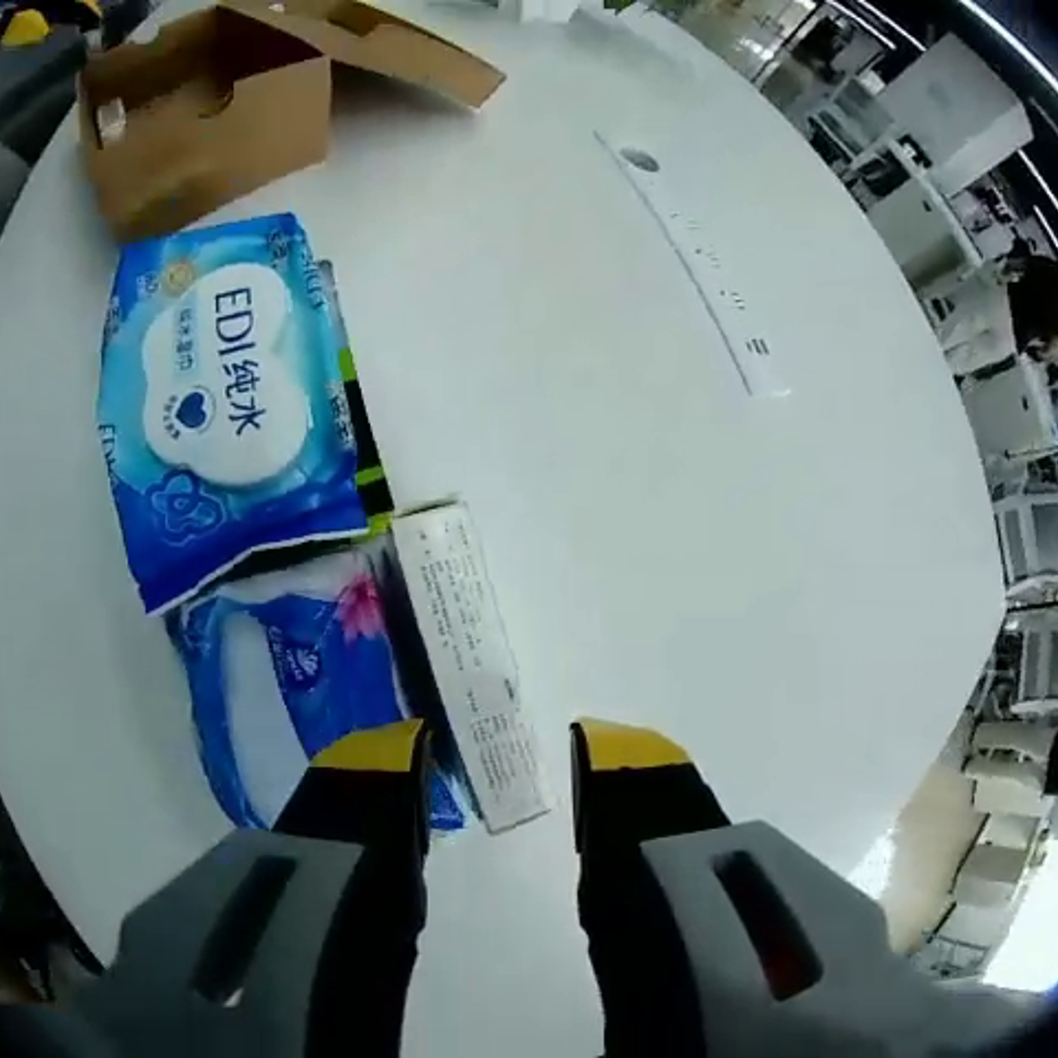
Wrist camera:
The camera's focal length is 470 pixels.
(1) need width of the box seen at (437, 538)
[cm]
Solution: 2.7 cm.
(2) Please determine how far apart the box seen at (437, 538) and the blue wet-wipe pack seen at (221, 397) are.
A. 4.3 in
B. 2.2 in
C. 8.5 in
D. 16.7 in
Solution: A.
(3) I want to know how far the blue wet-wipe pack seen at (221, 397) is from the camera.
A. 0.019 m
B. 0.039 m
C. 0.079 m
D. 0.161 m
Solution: D.
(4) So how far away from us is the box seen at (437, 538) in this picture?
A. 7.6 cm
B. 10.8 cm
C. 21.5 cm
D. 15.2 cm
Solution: D.
